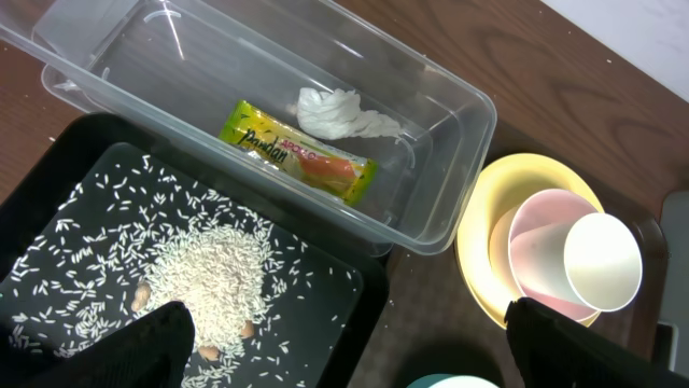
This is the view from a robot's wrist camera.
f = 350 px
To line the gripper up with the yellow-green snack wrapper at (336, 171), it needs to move 1.0 cm to the left.
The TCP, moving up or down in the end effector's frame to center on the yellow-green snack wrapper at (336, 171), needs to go 4.6 cm down.
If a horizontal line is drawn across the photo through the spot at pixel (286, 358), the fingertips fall above it.
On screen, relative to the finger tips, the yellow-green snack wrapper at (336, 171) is higher.
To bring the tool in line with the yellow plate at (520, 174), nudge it right.
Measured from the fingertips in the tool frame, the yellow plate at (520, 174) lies 18.2 cm to the right, 7.0 cm down and 26.9 cm forward.
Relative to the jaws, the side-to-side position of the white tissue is 1.4 cm to the left.
